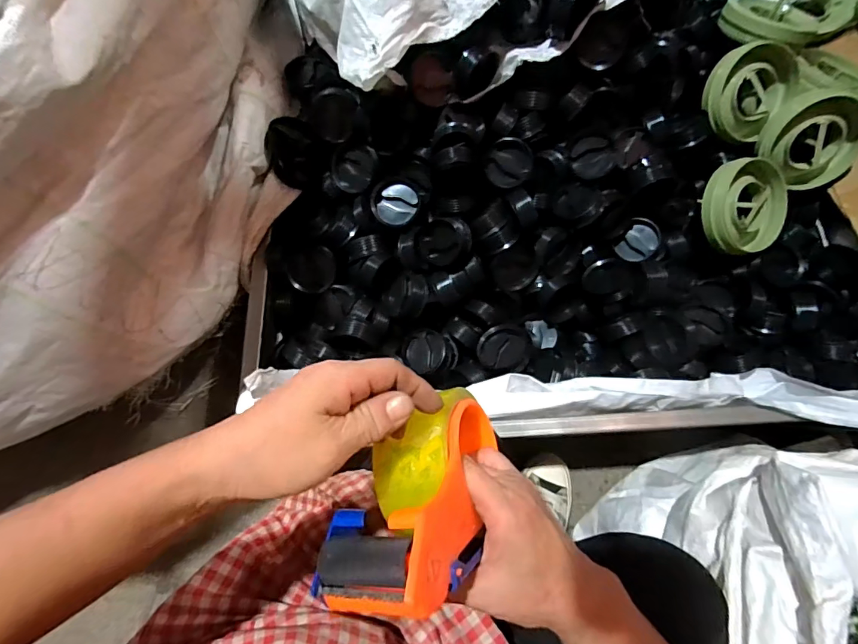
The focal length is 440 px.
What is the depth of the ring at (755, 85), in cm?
65.0
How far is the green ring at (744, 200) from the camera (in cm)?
63.4
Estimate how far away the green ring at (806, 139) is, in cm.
65.2
